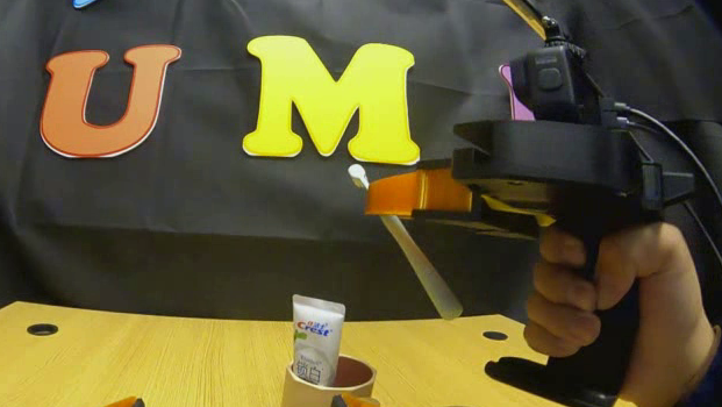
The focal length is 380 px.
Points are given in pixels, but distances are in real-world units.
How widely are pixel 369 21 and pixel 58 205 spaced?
767 mm

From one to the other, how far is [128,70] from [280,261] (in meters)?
0.518

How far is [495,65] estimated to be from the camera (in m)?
0.826

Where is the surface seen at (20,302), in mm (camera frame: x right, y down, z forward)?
(-619, 195, 447)

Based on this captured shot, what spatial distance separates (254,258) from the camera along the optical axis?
0.618 metres

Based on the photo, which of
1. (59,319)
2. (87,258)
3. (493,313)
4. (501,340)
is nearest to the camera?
(59,319)

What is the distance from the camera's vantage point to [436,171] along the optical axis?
201 millimetres

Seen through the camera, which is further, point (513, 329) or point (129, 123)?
point (513, 329)

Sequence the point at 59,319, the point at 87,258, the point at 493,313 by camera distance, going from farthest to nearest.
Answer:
the point at 493,313, the point at 87,258, the point at 59,319

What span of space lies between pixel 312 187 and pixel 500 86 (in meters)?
0.547

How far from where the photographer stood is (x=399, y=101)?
728 millimetres

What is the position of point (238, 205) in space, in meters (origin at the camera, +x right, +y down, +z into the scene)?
(-0.207, 0.001, 0.612)

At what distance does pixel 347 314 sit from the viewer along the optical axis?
67.8 centimetres

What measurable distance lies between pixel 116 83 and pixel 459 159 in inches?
27.25

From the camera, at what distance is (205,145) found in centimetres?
60.7

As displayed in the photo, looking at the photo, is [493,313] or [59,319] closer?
[59,319]

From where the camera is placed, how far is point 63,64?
20.84 inches

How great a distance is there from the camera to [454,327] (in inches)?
27.60

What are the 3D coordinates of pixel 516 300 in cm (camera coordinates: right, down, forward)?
(38.6, 23.6, 80.9)

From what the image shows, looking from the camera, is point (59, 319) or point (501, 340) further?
point (501, 340)

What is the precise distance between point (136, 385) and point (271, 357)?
197 millimetres

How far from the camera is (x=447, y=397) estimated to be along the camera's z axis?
39.5 centimetres

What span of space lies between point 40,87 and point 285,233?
608 millimetres
